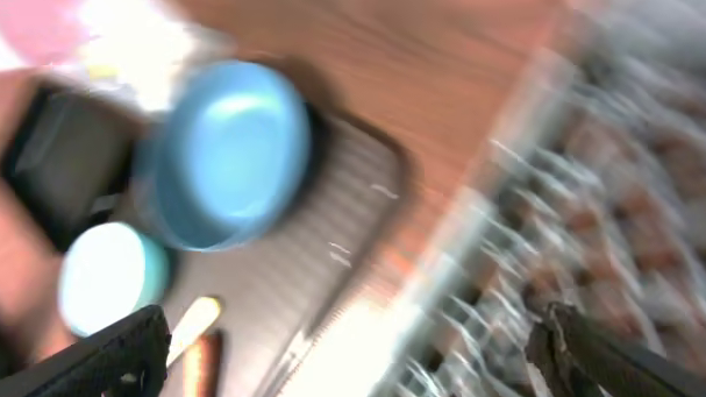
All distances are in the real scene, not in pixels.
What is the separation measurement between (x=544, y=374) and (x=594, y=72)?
0.286 metres

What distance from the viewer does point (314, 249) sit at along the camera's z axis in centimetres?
37.4

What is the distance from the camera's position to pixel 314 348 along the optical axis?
0.357m

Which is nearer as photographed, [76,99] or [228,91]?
[228,91]

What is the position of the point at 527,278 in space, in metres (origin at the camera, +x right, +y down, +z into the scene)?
(0.135, 0.062, 0.293)

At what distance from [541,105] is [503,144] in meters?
0.035

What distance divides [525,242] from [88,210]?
55.3 centimetres

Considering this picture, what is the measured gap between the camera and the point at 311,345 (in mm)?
357

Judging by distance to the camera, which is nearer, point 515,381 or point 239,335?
point 515,381

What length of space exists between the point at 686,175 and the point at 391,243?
0.222 meters

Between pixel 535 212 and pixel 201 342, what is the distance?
1.137 feet

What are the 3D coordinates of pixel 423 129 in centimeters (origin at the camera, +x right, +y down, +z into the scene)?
(6.7, -6.5, 35.8)

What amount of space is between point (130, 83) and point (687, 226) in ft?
2.071

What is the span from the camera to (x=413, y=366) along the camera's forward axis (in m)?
0.302

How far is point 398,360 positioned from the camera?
0.872ft

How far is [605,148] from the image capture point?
28.6 centimetres

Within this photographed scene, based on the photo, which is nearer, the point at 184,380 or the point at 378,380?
the point at 378,380

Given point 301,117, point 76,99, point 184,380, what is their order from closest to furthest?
point 301,117 < point 184,380 < point 76,99

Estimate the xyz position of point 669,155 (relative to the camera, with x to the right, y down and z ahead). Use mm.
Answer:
(225, -31, 270)

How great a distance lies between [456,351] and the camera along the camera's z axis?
299mm

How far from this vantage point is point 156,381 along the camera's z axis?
0.294 ft

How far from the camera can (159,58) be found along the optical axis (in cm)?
47.0

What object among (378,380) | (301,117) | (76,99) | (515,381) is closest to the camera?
(378,380)
